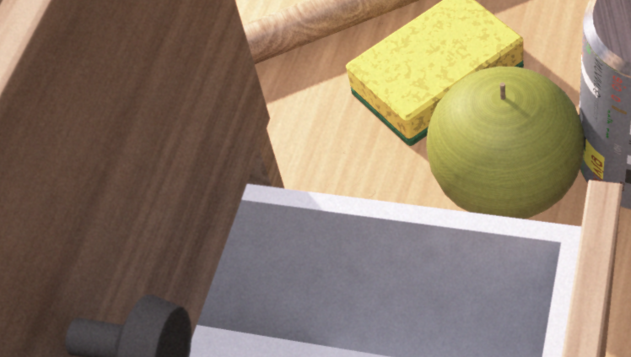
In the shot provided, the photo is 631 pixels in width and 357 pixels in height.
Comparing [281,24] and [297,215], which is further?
[281,24]

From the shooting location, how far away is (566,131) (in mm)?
559

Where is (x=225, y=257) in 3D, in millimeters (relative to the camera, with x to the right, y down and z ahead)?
(-40, 35, 516)

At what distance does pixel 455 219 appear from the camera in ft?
1.476

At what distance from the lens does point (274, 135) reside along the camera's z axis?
0.664m

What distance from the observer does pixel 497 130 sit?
1.813ft

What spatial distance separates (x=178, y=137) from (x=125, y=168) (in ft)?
0.120

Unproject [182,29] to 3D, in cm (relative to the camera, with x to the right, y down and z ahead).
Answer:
(-4.0, -4.5, 34.7)

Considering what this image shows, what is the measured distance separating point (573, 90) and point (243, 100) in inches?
11.74

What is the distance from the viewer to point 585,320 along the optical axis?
0.383 meters

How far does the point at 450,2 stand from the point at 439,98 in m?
0.070

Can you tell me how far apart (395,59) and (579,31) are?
11.4 cm

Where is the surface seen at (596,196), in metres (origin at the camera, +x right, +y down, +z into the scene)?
(0.101, 0.006, 0.411)

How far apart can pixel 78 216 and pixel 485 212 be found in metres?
0.312

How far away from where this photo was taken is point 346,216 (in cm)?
46.1

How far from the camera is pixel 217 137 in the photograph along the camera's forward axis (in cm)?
38.6

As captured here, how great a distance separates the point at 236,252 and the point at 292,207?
0.054 metres

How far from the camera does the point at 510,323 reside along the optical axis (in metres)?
0.498

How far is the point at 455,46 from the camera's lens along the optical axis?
64.8cm
